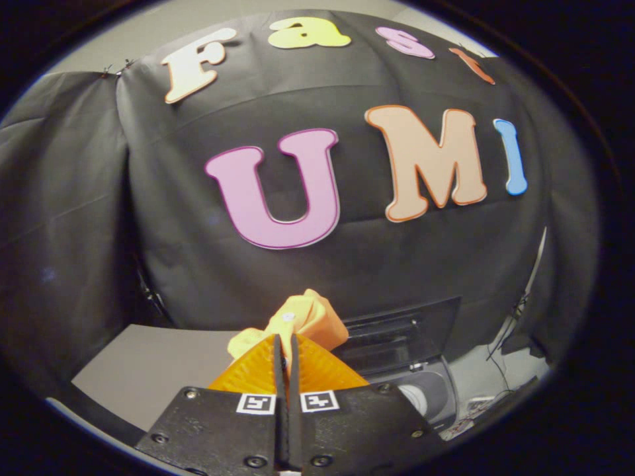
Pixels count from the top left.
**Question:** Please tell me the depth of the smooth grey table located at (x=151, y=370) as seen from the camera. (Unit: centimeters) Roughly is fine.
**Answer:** 22 centimeters

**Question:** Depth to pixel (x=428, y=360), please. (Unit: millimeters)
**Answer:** 392 millimeters

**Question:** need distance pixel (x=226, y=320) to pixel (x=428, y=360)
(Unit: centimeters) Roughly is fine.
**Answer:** 60 centimeters

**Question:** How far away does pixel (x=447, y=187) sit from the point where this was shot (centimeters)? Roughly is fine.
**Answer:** 45 centimeters

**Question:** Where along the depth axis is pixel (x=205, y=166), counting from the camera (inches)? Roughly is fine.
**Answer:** 17 inches

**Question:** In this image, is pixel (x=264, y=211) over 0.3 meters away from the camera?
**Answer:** Yes

